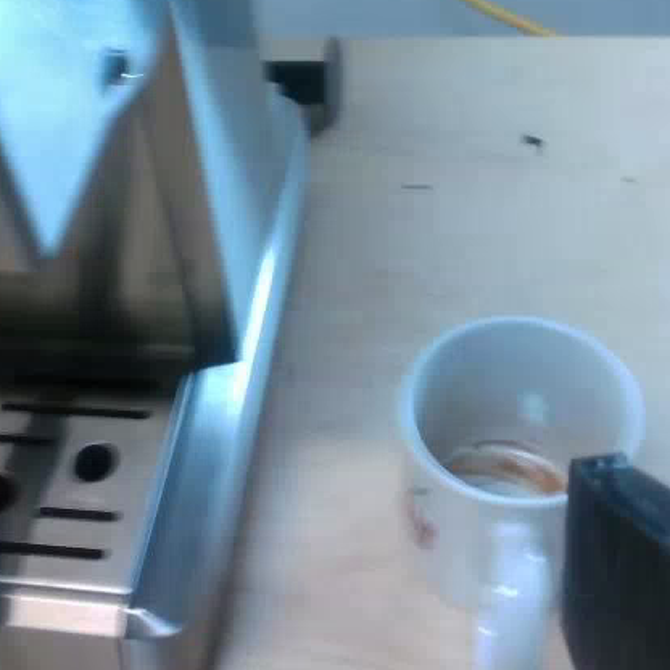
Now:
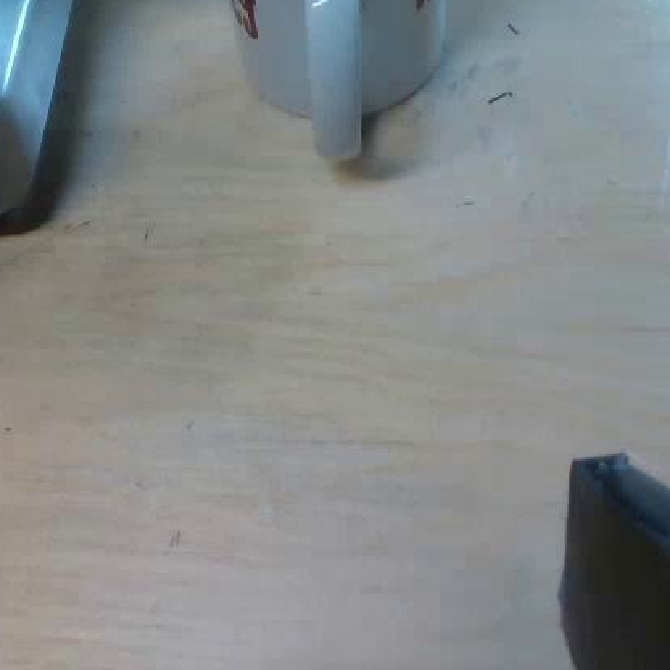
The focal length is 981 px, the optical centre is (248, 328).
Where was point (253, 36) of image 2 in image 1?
[422, 548]
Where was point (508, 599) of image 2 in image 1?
out of view
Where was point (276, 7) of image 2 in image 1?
[452, 549]
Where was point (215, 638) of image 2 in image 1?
out of view
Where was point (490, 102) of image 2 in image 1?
hidden
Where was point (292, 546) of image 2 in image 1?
out of view
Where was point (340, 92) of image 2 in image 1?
[513, 663]
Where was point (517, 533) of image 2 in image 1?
out of view
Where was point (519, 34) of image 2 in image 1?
hidden
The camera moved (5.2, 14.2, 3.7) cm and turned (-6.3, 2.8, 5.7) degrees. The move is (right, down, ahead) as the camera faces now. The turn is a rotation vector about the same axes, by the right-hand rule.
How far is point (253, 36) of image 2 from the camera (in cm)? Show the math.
Match in image 1: (422, 548)
Lens distortion: small
With the camera's turn undone = (422, 548) rotated by (6.3, -2.8, -5.7) degrees = (386, 420)
Parallax in y = 420 - 36 = 384 px
Pixels from centre = 420 - 328 = 92 px
Depth = (focal length * move down - pixels from centre * move ahead) / parallax = (981 * 14.2 - 92 * 3.7) / 384 = (13930.2 - 340.4) / 384 = 13589.8 / 384 = 35.4 cm
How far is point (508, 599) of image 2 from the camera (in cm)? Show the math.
Match in image 1: out of view, so can't triangulate
Depth: about 27.0 cm
